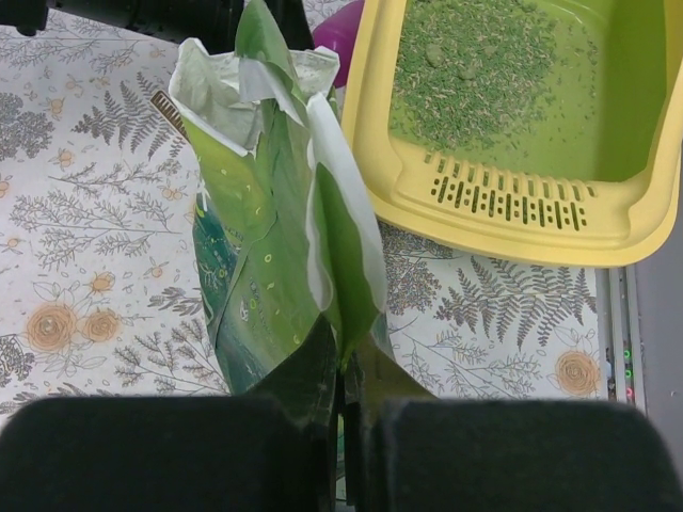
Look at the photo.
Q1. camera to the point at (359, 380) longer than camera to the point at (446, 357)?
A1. No.

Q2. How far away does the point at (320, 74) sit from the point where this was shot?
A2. About 23.1 centimeters.

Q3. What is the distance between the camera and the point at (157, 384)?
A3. About 38.7 centimeters.

